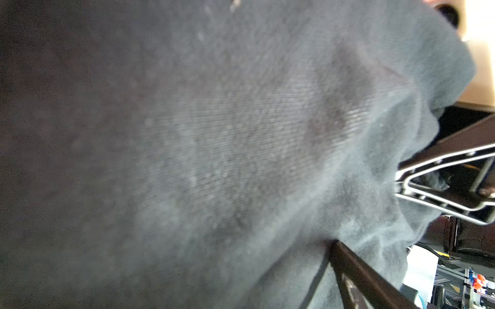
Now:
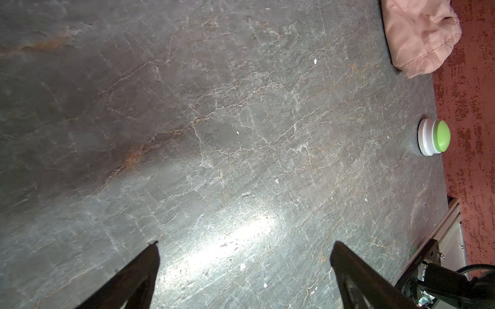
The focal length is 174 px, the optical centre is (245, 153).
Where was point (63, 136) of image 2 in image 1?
out of view
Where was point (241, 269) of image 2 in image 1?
out of view
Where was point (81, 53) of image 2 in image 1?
out of view
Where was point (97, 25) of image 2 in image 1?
out of view
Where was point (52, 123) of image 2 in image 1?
out of view
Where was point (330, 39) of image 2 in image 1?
out of view
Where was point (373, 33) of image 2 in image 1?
out of view
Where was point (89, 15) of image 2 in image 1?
out of view
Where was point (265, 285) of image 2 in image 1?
out of view
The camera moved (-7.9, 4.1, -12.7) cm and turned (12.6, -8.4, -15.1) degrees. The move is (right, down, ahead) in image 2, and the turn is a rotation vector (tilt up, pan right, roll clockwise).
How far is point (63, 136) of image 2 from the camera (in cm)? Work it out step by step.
Match in image 1: out of view, so can't triangulate
Depth ≈ 13.7 cm
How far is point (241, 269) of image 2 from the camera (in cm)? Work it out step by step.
Match in image 1: out of view, so can't triangulate
Depth ≈ 20.5 cm
